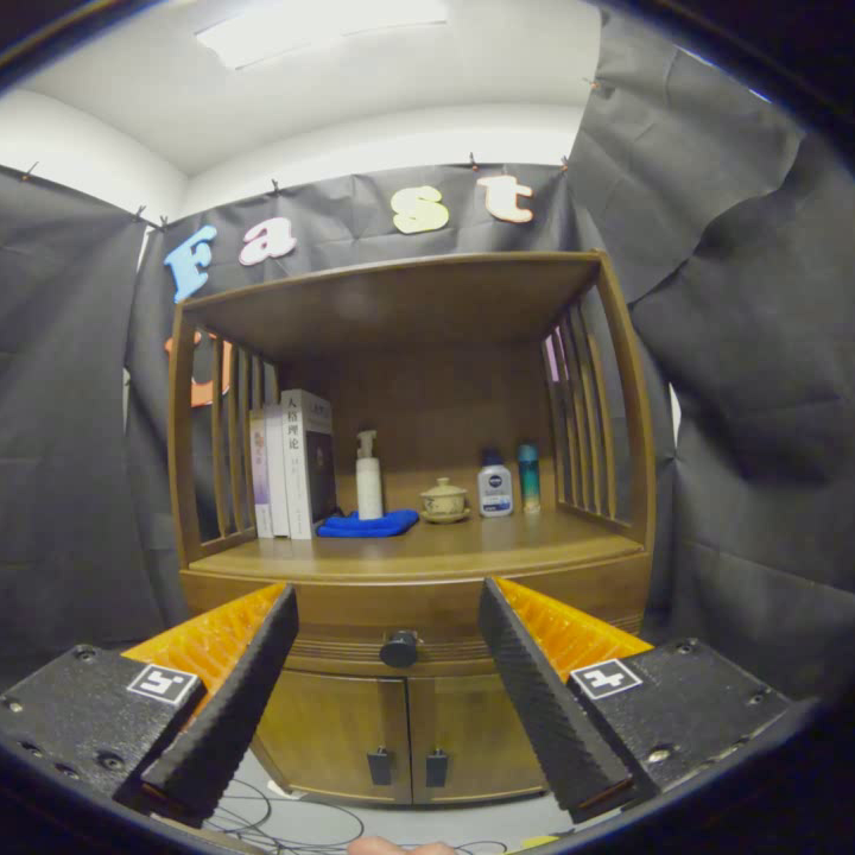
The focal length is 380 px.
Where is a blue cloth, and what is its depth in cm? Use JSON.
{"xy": [343, 526], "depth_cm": 58.7}
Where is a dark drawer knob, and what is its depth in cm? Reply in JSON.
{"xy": [401, 648], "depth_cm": 30.1}
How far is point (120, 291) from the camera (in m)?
1.03
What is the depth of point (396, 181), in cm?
118.9
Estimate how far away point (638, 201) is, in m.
0.77
